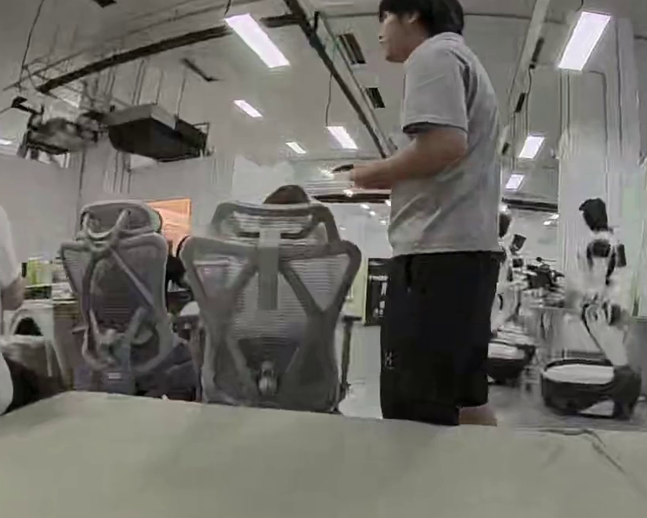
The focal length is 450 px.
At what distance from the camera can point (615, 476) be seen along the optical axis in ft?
2.047

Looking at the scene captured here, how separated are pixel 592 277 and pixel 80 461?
291.5cm

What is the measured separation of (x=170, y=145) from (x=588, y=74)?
640.5 cm

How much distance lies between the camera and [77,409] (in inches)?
44.69

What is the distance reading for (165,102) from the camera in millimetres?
7560

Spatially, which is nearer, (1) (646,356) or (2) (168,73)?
(1) (646,356)

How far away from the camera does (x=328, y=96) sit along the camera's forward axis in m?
7.589

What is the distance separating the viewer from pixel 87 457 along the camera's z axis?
778mm

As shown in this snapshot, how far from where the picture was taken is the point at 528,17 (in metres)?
5.594

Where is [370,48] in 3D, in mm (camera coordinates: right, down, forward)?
(600, -3542, 7104)

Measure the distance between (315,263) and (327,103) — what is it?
7050 mm

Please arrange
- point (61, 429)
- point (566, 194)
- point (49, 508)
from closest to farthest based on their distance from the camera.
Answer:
1. point (49, 508)
2. point (61, 429)
3. point (566, 194)

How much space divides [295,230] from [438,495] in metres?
0.803

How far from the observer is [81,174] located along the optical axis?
24.770ft

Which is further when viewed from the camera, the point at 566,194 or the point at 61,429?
the point at 566,194

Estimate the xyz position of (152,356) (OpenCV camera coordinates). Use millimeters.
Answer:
(-723, 363, 1772)

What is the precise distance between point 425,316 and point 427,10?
0.952 metres

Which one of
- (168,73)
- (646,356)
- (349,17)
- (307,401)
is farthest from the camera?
(168,73)

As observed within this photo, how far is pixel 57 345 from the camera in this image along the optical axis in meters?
2.376

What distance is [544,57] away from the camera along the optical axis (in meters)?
6.032

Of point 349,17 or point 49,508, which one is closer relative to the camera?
point 49,508

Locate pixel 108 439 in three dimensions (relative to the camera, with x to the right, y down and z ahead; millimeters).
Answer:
(-506, 366, 896)

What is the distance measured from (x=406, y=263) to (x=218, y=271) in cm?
52.6
